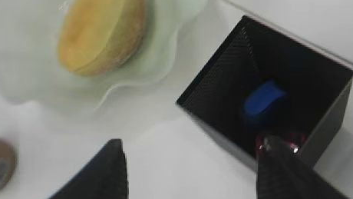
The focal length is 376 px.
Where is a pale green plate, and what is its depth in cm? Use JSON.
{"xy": [30, 65], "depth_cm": 36.9}
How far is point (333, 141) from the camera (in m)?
0.290
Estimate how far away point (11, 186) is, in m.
0.350
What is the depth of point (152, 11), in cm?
39.6
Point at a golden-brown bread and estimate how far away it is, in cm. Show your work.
Pixel: (103, 18)
Endpoints: (74, 2), (141, 42)
Size in pixels = sqrt((141 - 74)^2 + (42 - 2)^2) = 78 px
Real size ≈ 7.0 cm
Distance = focal length * real size / size in pixels = 376 * 7.0 / 78 = 33.7 cm
